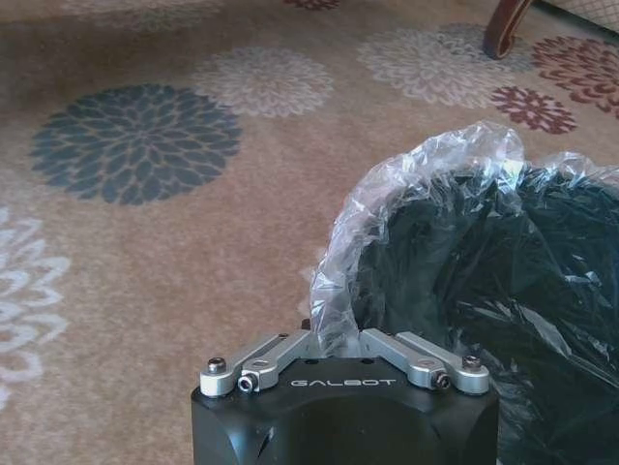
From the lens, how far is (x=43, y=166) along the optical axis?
25.84 inches

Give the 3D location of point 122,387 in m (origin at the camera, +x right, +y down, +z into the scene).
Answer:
(-0.222, 0.175, 0.444)

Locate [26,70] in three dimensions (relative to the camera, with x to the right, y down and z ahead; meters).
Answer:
(-0.629, -0.370, 0.835)

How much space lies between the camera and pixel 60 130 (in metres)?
0.721

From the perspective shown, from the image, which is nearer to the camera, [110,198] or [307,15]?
[110,198]

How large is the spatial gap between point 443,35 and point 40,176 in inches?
46.61

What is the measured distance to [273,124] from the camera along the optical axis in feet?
2.647

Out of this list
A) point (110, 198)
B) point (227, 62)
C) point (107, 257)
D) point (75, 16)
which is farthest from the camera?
point (75, 16)

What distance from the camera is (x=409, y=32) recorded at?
3.937 feet

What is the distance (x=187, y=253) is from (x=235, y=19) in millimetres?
860

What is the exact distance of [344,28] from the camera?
1.162 metres

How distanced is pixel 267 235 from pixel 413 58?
77.9cm

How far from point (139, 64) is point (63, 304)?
25.47 inches

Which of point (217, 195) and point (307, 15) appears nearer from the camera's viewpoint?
point (217, 195)

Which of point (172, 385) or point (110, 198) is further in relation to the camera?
point (110, 198)

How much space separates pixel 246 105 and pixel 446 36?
773 millimetres

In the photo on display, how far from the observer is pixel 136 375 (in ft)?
1.490

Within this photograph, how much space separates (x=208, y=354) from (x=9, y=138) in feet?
1.888

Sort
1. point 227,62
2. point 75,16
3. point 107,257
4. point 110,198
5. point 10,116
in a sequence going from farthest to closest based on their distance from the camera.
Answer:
point 75,16 → point 227,62 → point 10,116 → point 110,198 → point 107,257

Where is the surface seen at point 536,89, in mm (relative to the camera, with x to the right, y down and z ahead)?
(623, -410, 1048)

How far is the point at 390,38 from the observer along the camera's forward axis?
115.6 centimetres

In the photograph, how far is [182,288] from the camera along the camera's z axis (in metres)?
0.536

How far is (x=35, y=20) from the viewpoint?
981mm
